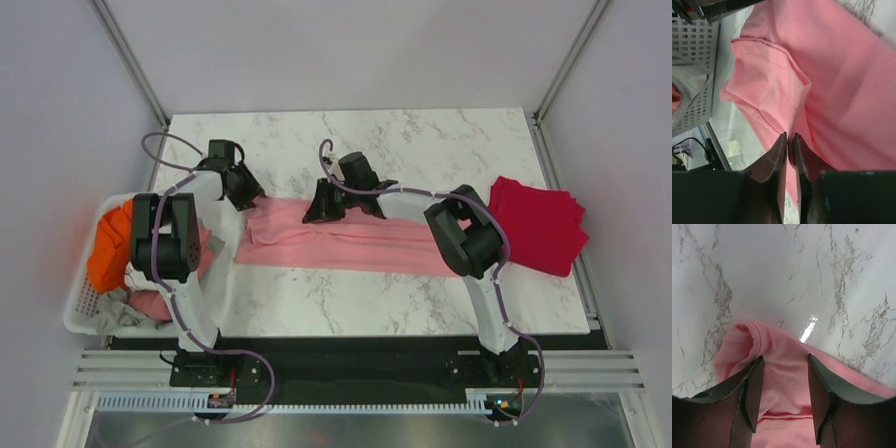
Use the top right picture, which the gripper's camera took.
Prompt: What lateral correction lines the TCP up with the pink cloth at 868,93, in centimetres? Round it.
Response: Roughly 6cm to the right for the pink cloth at 868,93.

